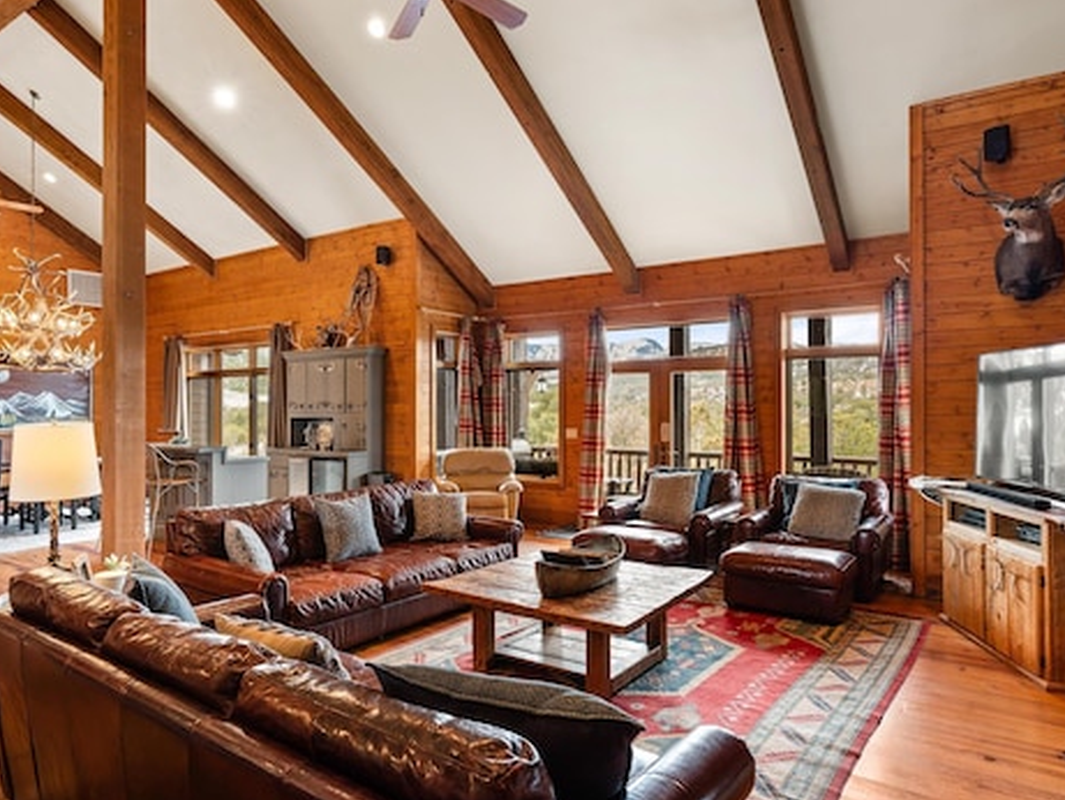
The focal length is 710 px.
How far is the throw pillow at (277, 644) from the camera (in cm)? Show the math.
Endpoints: (214, 616), (342, 661)
Real size ~ 36.8 cm
Apparent size = sqrt((342 - 214)**2 + (661 - 616)**2) = 136 px
Distance = focal length * real size / apparent size = 710 * 36.8 / 136 = 192.1 cm
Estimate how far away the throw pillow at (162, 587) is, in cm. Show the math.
Endpoints: (129, 571), (199, 621)
Real size ~ 30.2 cm
Apparent size = sqrt((199 - 129)**2 + (621 - 571)**2) = 86 px
Distance = focal length * real size / apparent size = 710 * 30.2 / 86 = 249.3 cm
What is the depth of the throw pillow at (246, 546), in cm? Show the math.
Endpoints: (228, 519), (262, 573)
Real size ~ 34.7 cm
Apparent size = sqrt((262 - 228)**2 + (573 - 519)**2) = 64 px
Distance = focal length * real size / apparent size = 710 * 34.7 / 64 = 385.0 cm
